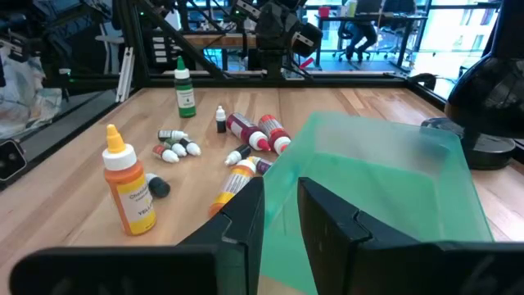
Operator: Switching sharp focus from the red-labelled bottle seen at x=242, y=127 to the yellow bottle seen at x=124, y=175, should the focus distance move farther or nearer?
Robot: Nearer
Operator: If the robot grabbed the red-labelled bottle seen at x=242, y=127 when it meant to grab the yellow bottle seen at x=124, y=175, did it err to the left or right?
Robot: Right
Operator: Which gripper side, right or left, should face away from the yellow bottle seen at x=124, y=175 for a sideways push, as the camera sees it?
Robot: Right
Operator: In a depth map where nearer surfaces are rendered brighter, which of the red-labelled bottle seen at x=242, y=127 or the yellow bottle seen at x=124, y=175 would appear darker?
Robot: The red-labelled bottle
